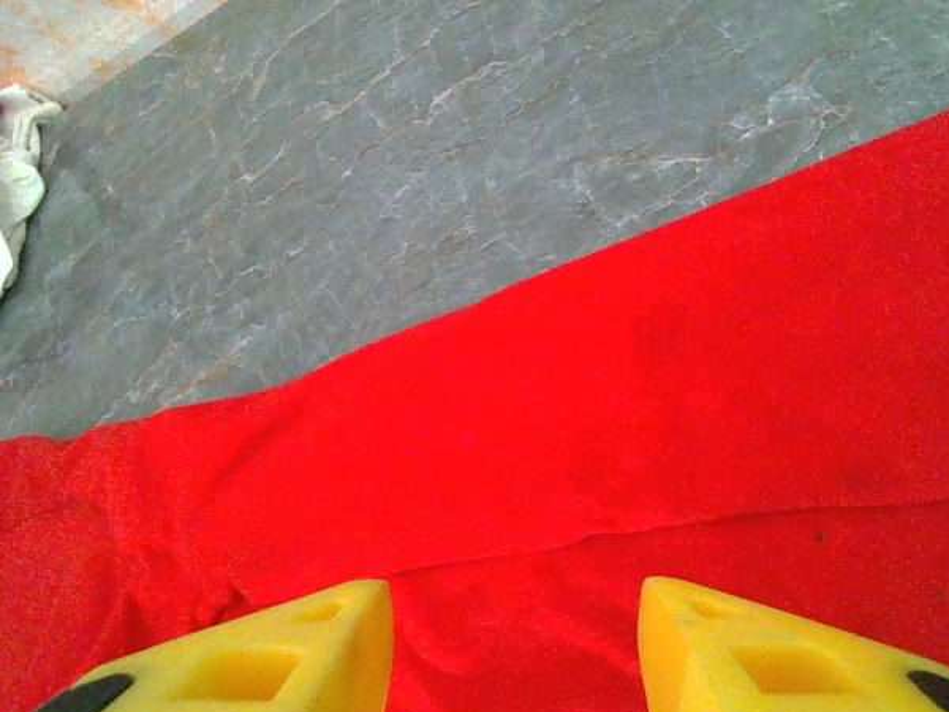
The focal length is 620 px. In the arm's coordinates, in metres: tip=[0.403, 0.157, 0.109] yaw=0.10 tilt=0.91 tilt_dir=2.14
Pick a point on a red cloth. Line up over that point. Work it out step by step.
Red cloth: at (788, 356)
Spot straight below the gripper: (678, 596)
Gap right in the picture ≈ 0.035 m
Gap up in the picture ≈ 0.062 m
Picture right, in the arm's axes = (cos(yaw), sin(yaw)) = (cos(0.10), sin(0.10)) = (0.995, 0.100)
Picture up, in the arm's axes = (-sin(yaw), cos(yaw)) = (-0.100, 0.995)
Move = gap right * picture right + gap up * picture up = 0.035 * (0.995, 0.100) + 0.062 * (-0.100, 0.995) = (0.029, 0.065) m
Goal = tip + move = (0.403, 0.157) + (0.029, 0.065) = (0.432, 0.222) m
Length of the move = sqrt(0.029^2 + 0.065^2) = 0.071 m
Already lined up (within 0.02 m)? 0.071 >= 0.02, so no
